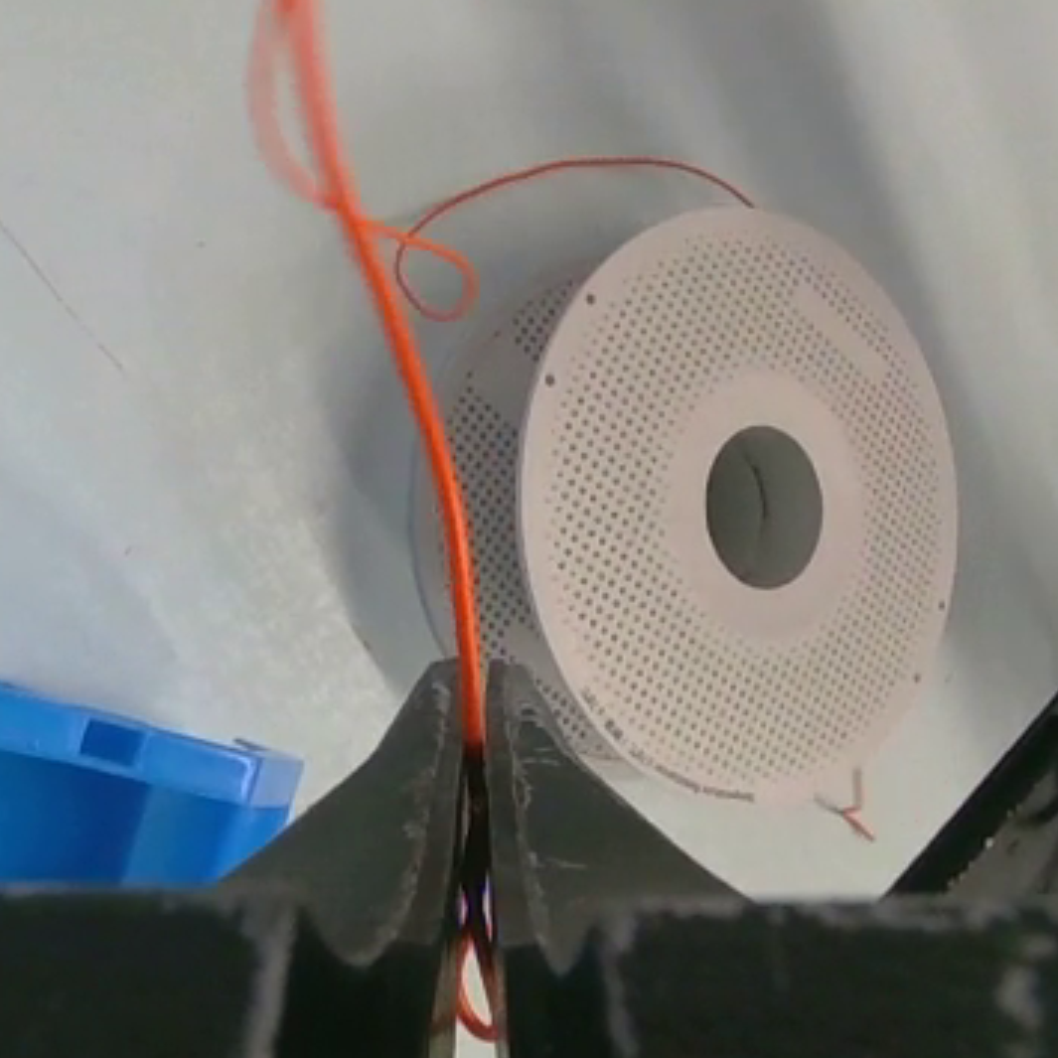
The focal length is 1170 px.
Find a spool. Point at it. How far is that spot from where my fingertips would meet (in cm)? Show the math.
Where the fingertips would meet: pixel (475, 684), depth: about 14.9 cm
Spool: pixel (734, 531), depth: about 41.4 cm
Forward = object depth - fingertip depth = 41.4 - 14.9 = 26.5 cm
Right of the fingertips: about 8.9 cm
Down from the fingertips: about -2.3 cm
Straight-line distance = sqrt(forward^2 + right^2 + down^2) = sqrt(26.5^2 + 8.9^2 + (-2.3)^2) = 28.0 cm
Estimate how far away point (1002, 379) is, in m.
0.571
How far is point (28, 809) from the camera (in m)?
0.321
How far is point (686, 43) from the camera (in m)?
0.464
